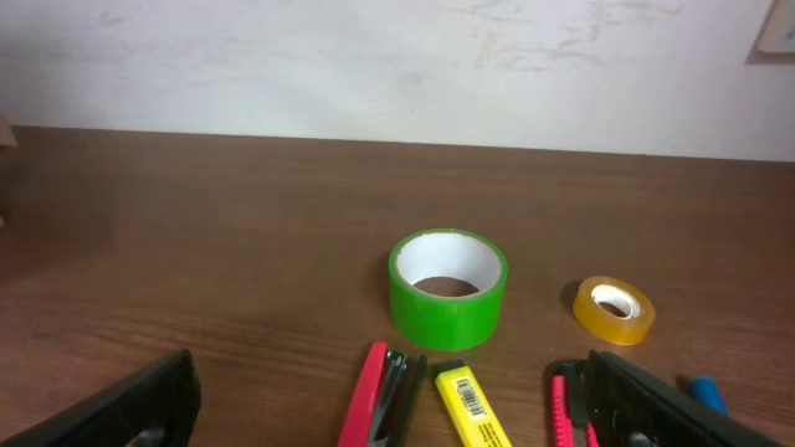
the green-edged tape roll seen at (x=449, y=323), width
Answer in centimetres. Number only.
8.0
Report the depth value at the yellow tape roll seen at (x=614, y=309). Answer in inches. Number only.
12.6
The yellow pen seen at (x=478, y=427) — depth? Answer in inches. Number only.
9.1
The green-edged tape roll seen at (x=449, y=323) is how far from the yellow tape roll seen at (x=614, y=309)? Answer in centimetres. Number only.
14.4
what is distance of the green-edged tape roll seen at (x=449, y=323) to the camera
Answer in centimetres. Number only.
27.9
